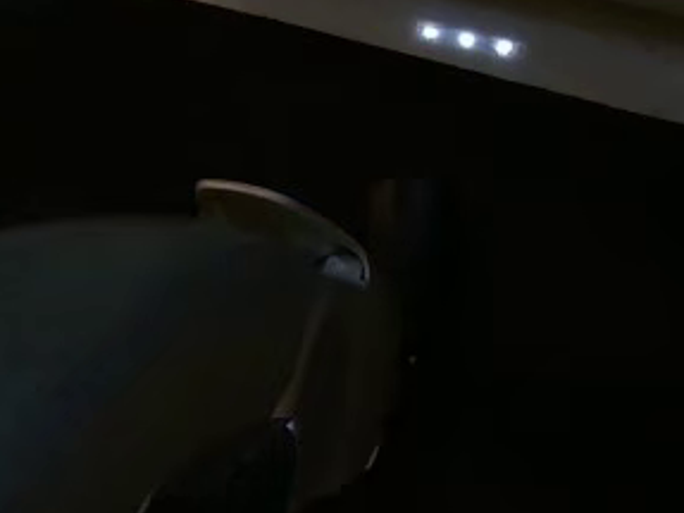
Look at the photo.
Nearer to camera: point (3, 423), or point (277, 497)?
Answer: point (277, 497)
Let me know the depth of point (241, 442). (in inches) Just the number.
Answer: 4.0
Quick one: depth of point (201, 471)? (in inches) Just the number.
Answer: 3.8
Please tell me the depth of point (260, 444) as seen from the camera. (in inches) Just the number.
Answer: 4.0
